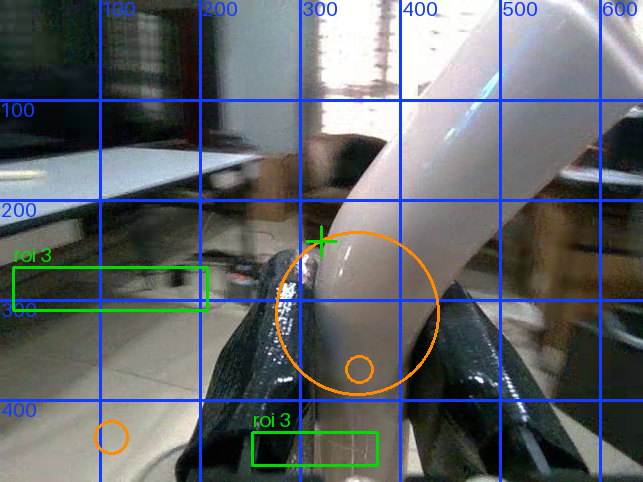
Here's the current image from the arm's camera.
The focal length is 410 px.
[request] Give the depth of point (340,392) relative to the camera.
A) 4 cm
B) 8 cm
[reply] B
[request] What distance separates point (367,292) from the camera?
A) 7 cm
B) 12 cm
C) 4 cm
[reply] A
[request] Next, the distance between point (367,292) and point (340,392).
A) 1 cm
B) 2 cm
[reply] B
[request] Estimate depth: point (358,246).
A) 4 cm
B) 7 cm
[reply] B
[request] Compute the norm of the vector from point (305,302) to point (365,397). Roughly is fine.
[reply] 2 cm.
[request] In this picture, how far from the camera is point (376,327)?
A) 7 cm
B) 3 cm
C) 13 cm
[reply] A
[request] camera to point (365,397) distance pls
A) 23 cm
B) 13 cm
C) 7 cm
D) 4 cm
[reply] C
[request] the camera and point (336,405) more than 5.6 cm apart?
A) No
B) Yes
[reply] B
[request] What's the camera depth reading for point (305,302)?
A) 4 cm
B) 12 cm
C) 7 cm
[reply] C
